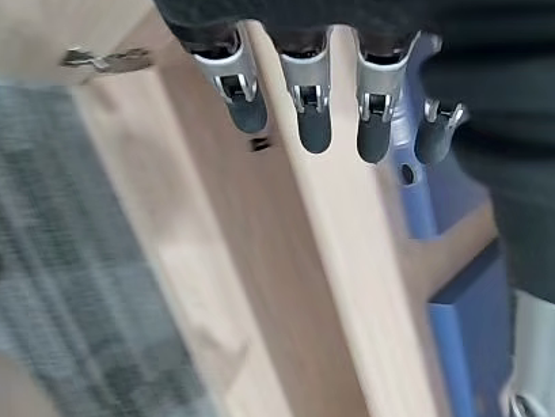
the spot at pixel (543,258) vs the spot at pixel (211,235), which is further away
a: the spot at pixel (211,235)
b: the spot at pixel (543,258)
a
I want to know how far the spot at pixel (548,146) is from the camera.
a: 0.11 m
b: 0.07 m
b
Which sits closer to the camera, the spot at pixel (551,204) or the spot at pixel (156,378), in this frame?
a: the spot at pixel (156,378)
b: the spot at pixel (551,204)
b
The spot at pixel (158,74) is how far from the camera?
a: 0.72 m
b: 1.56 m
a
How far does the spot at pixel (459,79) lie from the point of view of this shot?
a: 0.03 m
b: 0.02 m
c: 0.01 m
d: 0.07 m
d
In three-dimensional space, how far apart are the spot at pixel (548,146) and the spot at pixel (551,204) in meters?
0.01 m
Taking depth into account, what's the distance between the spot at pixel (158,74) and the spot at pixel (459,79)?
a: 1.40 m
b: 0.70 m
b
